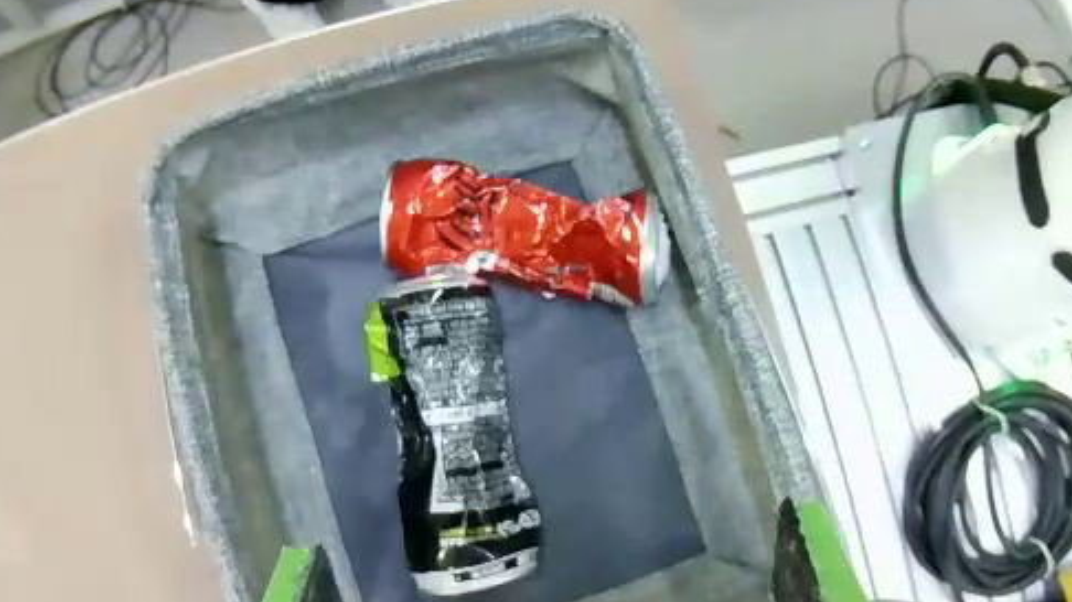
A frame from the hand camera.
Operator: Actual length of the dark can at pixel (451, 435), please. I need it in millimetres.
Robot: 134
Operator: Does the dark can at pixel (451, 435) surpass 80 millimetres in width?
Robot: No
Operator: How far back from the lens is the red can at pixel (521, 228) in millimetres?
Robot: 353
Operator: What distance is there between the dark can at pixel (451, 435) and the basket at pixel (193, 323) in millimetres?
Robot: 120
